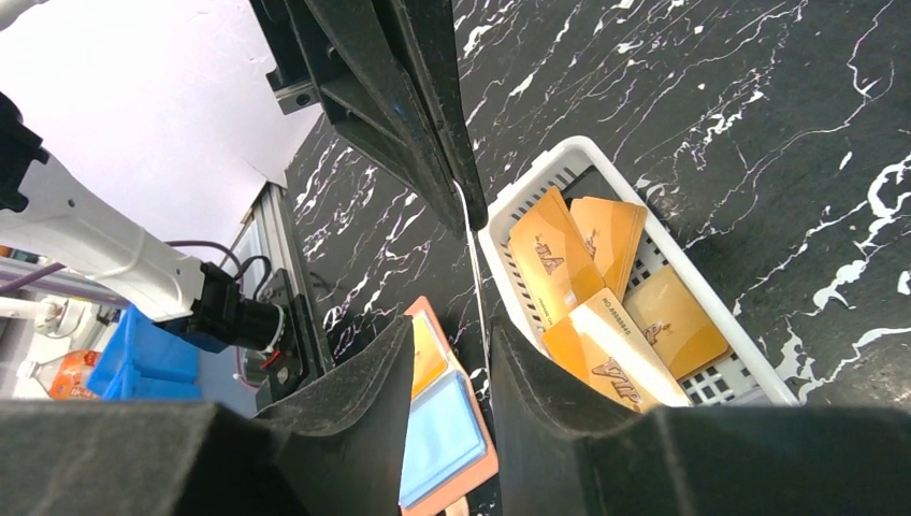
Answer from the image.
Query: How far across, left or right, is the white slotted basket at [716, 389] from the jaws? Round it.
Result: 5 inches right
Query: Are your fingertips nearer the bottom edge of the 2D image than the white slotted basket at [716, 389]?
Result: no
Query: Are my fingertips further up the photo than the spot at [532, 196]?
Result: no
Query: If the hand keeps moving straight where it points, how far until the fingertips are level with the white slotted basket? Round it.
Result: 1 inch
